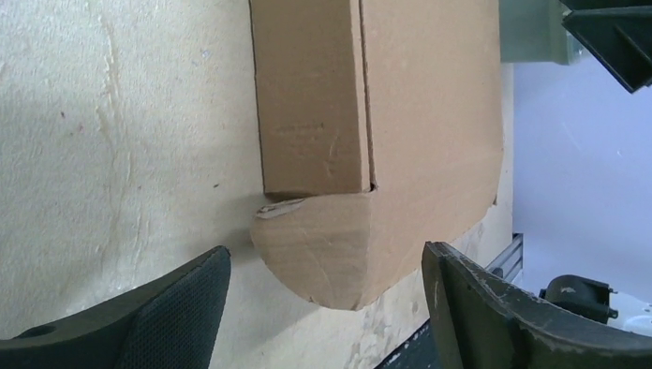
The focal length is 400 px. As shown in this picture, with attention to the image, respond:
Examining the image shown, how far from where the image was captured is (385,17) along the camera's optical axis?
18.6 centimetres

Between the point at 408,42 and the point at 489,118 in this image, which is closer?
the point at 408,42

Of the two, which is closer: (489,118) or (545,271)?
(489,118)

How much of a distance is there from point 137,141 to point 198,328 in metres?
0.078

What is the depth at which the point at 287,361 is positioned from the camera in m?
0.232

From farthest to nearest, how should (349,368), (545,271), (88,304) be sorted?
(545,271) → (349,368) → (88,304)

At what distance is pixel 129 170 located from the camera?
0.157 metres

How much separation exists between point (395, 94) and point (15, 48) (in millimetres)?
145

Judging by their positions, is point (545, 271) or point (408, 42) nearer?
point (408, 42)

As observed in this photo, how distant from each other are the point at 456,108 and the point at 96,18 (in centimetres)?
21.0

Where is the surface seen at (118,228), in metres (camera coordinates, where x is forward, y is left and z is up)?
(0.154, 0.077, -0.016)

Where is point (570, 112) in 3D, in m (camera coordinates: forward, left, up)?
(0.716, -0.456, 0.134)

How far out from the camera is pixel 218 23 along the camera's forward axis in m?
0.188

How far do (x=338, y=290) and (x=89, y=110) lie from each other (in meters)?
0.120

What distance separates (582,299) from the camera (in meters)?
0.452

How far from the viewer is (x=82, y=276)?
145 millimetres

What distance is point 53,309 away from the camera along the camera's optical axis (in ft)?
0.455

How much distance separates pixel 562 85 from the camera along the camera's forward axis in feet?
2.358

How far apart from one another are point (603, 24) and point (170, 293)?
352 millimetres

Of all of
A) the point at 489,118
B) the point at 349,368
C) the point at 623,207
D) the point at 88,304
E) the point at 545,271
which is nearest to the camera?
the point at 88,304

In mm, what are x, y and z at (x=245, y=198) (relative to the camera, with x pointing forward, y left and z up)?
(204, 39, -7)

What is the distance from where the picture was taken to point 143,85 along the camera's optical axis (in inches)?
6.32

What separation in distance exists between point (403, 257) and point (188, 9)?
6.20 inches
